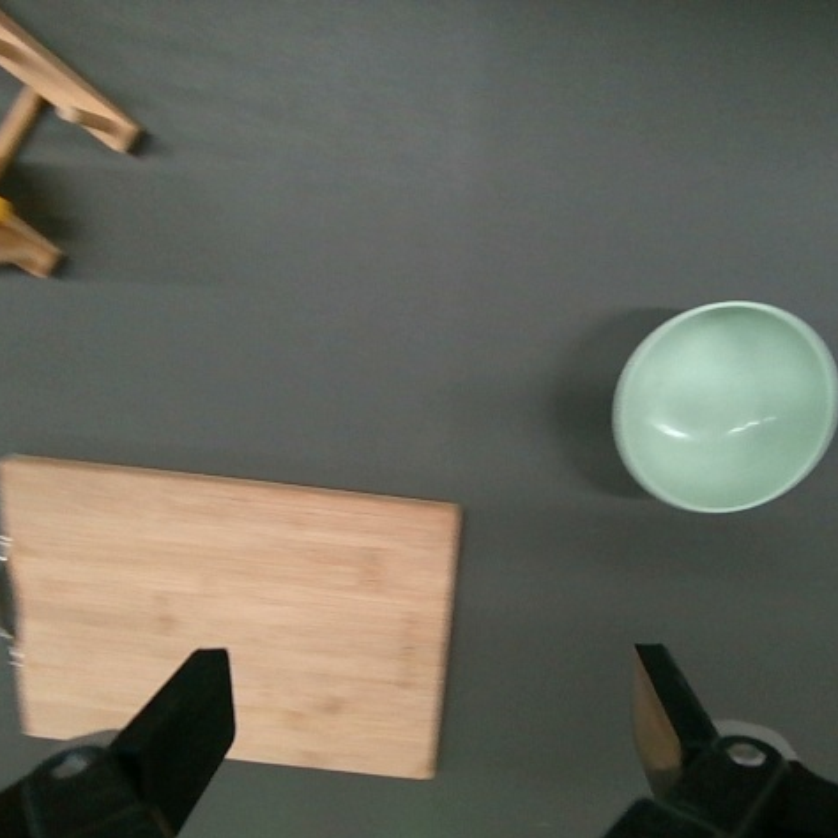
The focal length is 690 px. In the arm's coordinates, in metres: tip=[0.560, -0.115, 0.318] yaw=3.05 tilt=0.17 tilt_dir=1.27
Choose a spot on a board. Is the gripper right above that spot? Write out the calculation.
Board: at (140, 566)
Where the gripper would land: (478, 403)
Gap right in the picture ≈ -0.253 m
Gap up in the picture ≈ -0.119 m
Picture right, in the arm's axes = (cos(yaw), sin(yaw)) = (cos(3.05), sin(3.05)) = (-0.996, 0.091)
Picture up, in the arm's axes = (-sin(yaw), cos(yaw)) = (-0.091, -0.996)
Move = gap right * picture right + gap up * picture up = -0.253 * (-0.996, 0.091) + (-0.119) * (-0.091, -0.996) = (0.263, 0.096) m
Target = tip + move = (0.560, -0.115) + (0.263, 0.096) = (0.823, -0.019) m
Length of the move = sqrt(0.263^2 + 0.096^2) = 0.280 m
Lined up (within 0.02 m)? 0.280 >= 0.02, so no
